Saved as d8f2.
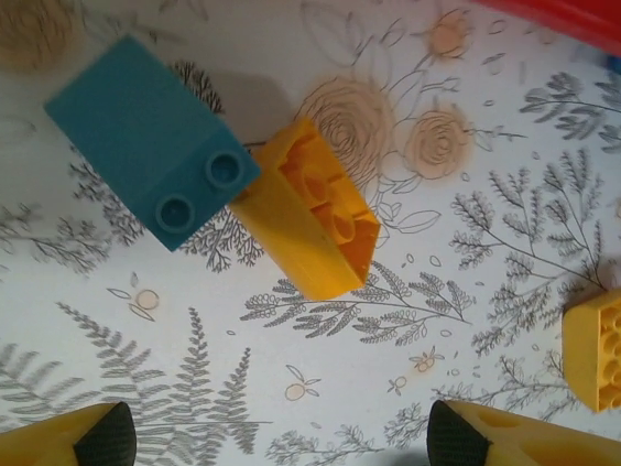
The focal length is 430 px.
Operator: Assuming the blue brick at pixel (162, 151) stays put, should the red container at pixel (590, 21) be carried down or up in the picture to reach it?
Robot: down
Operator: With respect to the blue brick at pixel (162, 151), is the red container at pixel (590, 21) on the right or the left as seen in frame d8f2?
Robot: right
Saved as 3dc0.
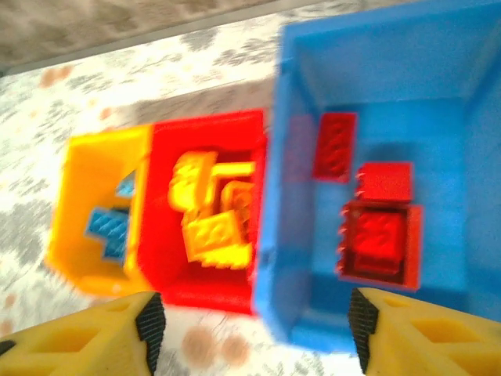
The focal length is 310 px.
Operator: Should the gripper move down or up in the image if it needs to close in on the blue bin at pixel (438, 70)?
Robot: up
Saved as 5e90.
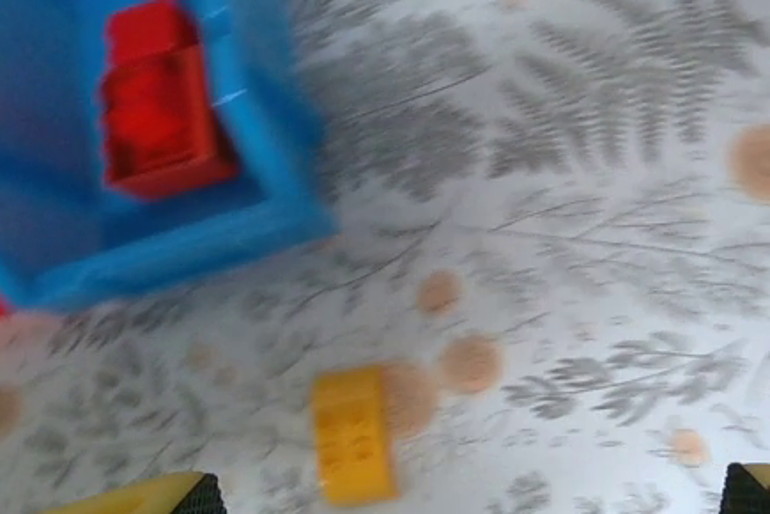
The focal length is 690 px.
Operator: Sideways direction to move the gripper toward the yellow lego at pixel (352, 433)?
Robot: left
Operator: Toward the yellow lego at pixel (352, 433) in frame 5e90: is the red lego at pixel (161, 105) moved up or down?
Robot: down
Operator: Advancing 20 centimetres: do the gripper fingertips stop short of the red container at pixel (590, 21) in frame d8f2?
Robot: no
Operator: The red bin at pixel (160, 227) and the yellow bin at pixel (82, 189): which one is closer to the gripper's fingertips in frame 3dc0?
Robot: the red bin
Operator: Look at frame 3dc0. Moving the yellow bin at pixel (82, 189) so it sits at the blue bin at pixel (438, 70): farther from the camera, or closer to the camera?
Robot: closer
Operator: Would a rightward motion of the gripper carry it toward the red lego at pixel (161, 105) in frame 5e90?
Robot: no
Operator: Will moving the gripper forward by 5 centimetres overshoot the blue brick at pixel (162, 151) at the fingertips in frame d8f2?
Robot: yes
